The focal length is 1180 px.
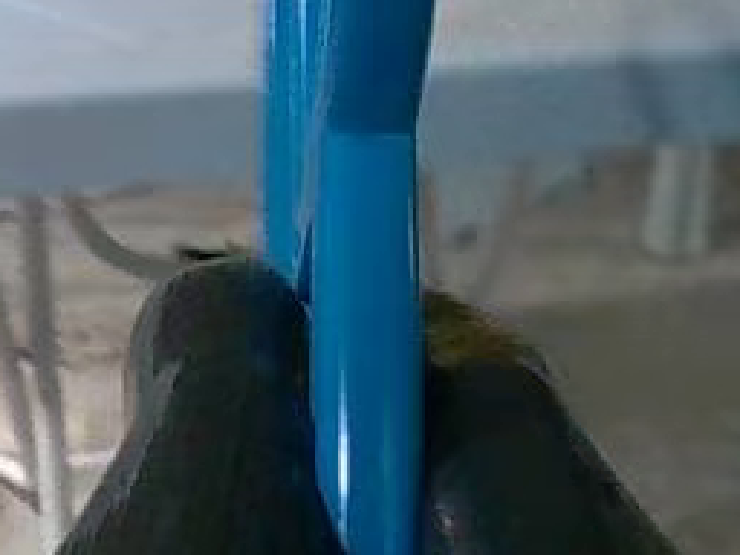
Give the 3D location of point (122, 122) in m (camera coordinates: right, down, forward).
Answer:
(-0.087, -0.055, 0.407)

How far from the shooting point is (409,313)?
0.07m

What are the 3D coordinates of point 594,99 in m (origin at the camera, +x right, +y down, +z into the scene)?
(0.082, -0.066, 0.442)

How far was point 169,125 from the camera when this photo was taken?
410 millimetres

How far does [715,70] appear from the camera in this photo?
44.9 centimetres

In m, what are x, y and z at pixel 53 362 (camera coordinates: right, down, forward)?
(-0.241, 0.064, 0.885)

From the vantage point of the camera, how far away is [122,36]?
1.439ft

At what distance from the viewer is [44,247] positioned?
886 mm

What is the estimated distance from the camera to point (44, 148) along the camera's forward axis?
406mm

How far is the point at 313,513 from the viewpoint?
66 mm

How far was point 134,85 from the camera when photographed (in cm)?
40.4

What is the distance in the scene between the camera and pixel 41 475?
0.91 metres
